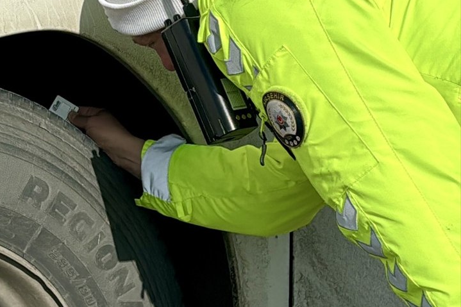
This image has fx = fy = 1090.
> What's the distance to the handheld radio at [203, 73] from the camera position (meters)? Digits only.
1.588
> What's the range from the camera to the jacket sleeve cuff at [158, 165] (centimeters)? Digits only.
176.0
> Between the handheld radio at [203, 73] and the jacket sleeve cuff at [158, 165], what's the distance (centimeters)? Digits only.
23.2
